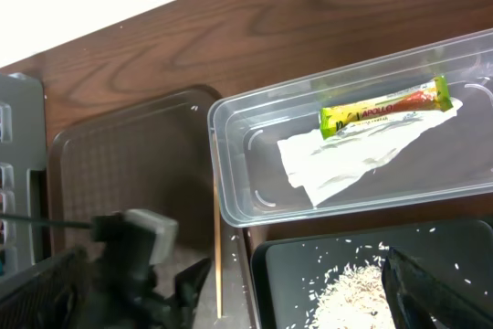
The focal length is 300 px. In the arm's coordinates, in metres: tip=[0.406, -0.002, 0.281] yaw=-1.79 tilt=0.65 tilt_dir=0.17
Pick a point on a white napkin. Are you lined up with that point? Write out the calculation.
White napkin: pixel (355, 160)
Spot straight below the gripper: (298, 227)
Error right in the image ≈ 0.068 m
Error up in the image ≈ 0.079 m
Image right, in the arm's axes = (cos(yaw), sin(yaw)) = (cos(-1.79), sin(-1.79)) = (-0.217, -0.976)
Image up, in the arm's axes = (-sin(yaw), cos(yaw)) = (0.976, -0.217)
Move = error right * image right + error up * image up = 0.068 * (-0.217, -0.976) + 0.079 * (0.976, -0.217) = (0.062, -0.084) m
Target = tip + move = (0.406, -0.002) + (0.062, -0.084) = (0.468, -0.086) m
Length of the move = sqrt(0.062^2 + (-0.084)^2) = 0.104 m
Lined up (within 0.02 m)? 0.104 >= 0.02, so no
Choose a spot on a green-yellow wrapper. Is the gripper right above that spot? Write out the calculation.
Green-yellow wrapper: pixel (385, 103)
Spot straight below the gripper: (298, 227)
Error right in the image ≈ 0.102 m
Error up in the image ≈ 0.137 m
Image right, in the arm's axes = (cos(yaw), sin(yaw)) = (cos(-1.79), sin(-1.79)) = (-0.217, -0.976)
Image up, in the arm's axes = (-sin(yaw), cos(yaw)) = (0.976, -0.217)
Move = error right * image right + error up * image up = 0.102 * (-0.217, -0.976) + 0.137 * (0.976, -0.217) = (0.112, -0.129) m
Target = tip + move = (0.406, -0.002) + (0.112, -0.129) = (0.518, -0.131) m
Length of the move = sqrt(0.112^2 + (-0.129)^2) = 0.171 m
Lined up (within 0.02 m)? 0.171 >= 0.02, so no
